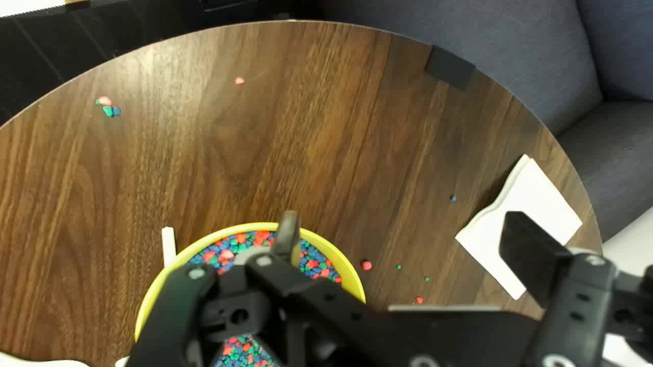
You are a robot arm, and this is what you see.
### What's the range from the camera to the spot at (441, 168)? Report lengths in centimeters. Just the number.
38.3

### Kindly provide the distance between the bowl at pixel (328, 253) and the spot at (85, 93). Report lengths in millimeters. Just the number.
226

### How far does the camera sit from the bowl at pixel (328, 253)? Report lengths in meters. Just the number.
0.305

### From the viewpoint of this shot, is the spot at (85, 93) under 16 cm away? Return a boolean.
false

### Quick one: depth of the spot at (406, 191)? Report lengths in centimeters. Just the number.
37.8

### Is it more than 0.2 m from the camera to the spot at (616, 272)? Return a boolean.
false

